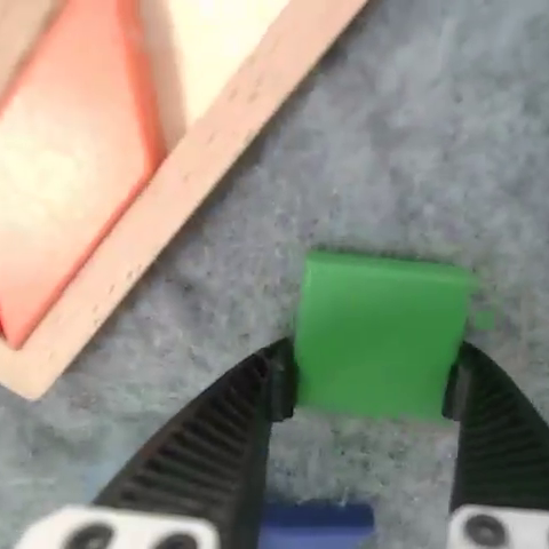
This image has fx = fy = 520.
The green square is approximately 34 mm in width.
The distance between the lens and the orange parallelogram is 90 mm.
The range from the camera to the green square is 105 mm.
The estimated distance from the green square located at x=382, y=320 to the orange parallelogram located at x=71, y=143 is 66 mm.
